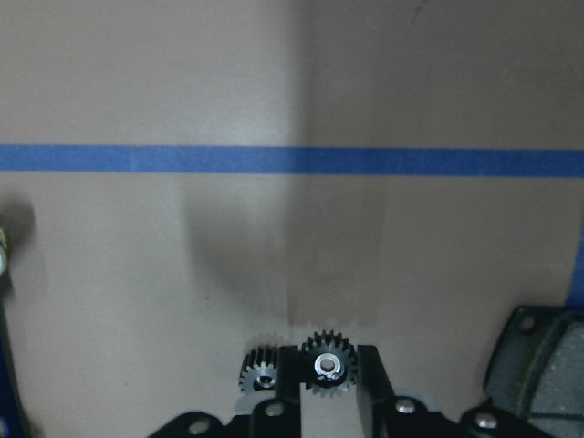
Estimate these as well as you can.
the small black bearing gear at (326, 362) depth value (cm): 15.4
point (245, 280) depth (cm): 16.7
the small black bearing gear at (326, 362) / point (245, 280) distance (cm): 4.4
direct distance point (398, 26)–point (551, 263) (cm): 10.5
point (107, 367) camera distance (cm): 18.2
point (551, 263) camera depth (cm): 16.2
